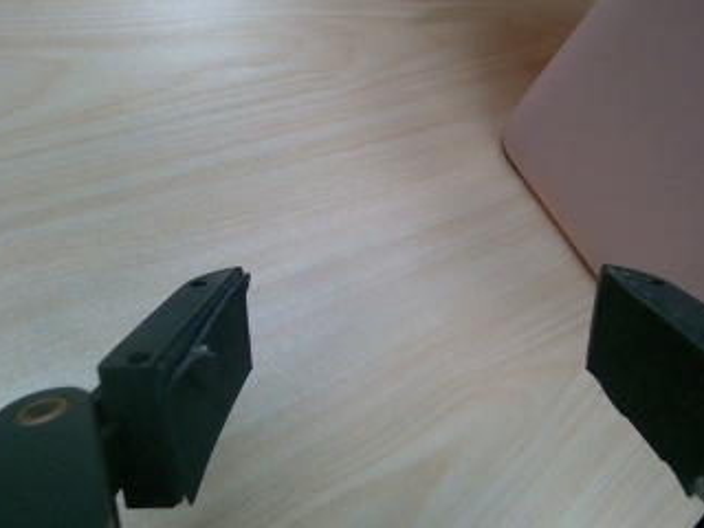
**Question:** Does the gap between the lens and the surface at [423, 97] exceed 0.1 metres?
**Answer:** Yes.

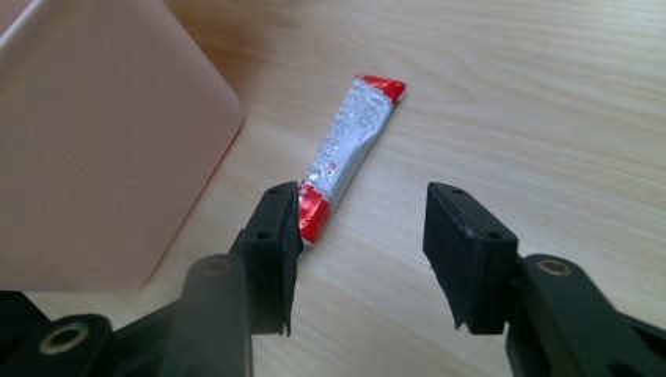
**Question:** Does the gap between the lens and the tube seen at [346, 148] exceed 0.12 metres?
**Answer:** Yes.

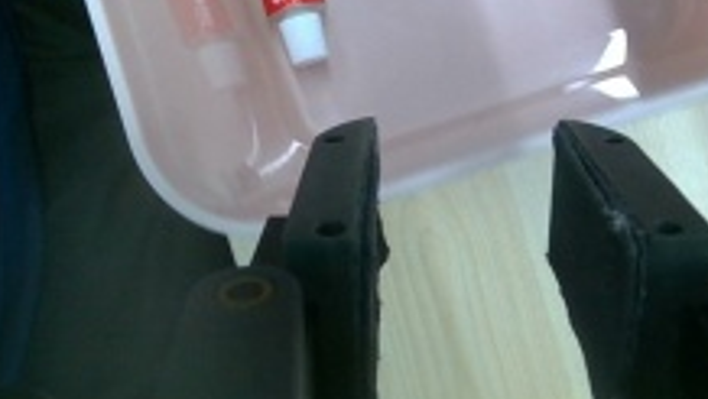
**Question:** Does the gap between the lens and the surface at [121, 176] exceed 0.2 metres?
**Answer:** Yes.

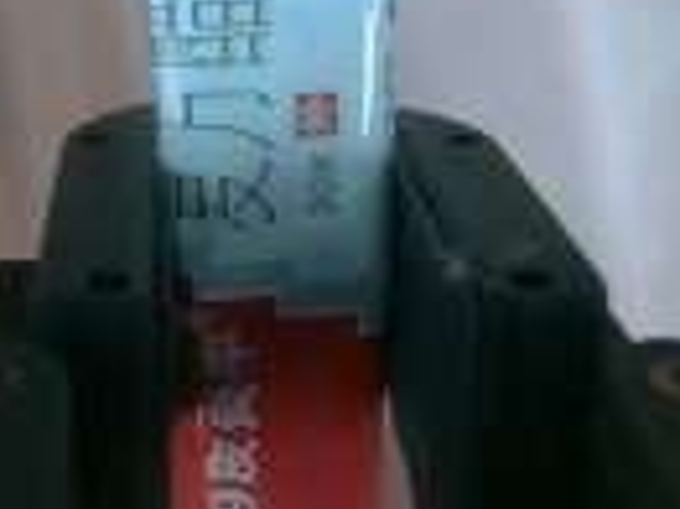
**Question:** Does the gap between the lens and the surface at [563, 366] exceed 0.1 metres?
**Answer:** No.

